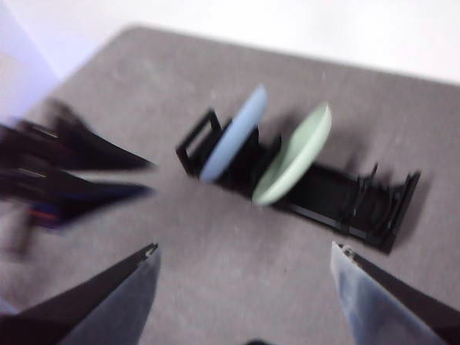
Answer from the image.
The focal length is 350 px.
In which lateral direction, left or right, does the pale green plate at <276, 184> sit relative to the gripper?
Right, that's it.
How far must the end effector move forward until its tips are level with the pale green plate at <276, 184>?
The pale green plate at <276, 184>: 349 mm.
